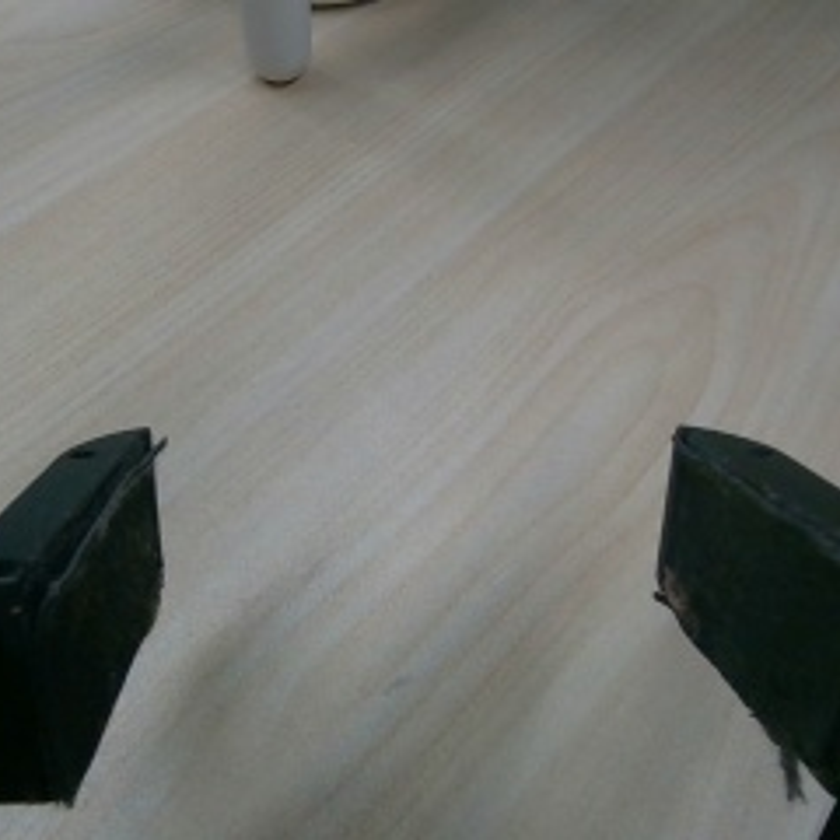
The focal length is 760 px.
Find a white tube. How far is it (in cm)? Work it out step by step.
Position in the image: (274, 40)
Opposite edges: (246, 42), (309, 42)
Size in pixels = 309 - 246 = 63 px
Real size: about 1.6 cm
Depth = focal length * real size / size in pixels = 760 * 1.6 / 63 = 19.3 cm
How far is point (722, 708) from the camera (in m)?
0.120
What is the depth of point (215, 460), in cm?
14.3
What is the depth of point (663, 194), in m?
0.186
